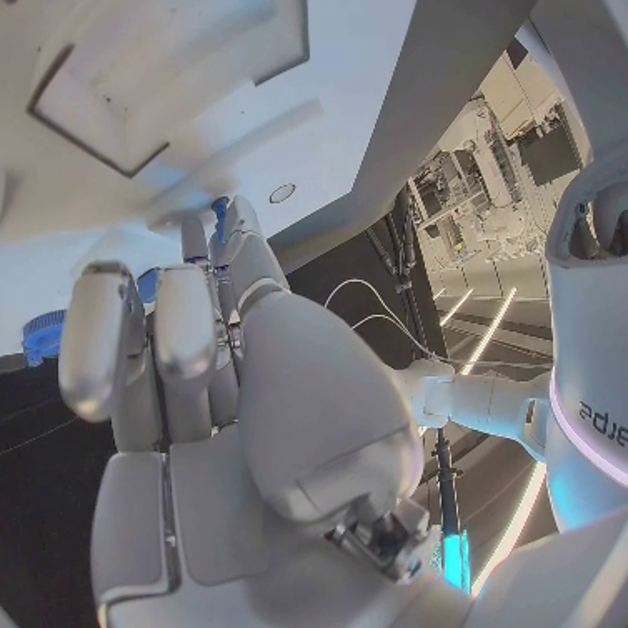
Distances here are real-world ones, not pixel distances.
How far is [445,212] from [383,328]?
3.026 m

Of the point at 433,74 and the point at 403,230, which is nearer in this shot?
the point at 433,74

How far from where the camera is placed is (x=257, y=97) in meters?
0.072

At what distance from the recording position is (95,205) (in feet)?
0.218

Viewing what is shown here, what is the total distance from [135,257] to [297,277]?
1.880ft

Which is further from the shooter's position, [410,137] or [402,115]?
[410,137]

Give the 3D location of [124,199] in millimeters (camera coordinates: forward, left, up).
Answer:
(76, 90, 42)

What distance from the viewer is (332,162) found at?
164mm

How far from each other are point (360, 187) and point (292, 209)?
0.109 meters

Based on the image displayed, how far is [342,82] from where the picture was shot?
8.9 cm

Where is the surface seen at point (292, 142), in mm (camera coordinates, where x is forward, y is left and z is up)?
(114, 11, 79)

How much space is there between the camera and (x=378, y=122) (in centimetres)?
14.2

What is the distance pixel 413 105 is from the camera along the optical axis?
0.464ft

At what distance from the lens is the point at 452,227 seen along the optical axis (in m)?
3.075

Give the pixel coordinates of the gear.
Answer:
(44, 335)

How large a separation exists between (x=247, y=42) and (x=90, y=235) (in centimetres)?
11.3

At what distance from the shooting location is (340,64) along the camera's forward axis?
7.7 centimetres

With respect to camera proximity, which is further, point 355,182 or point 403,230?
point 403,230
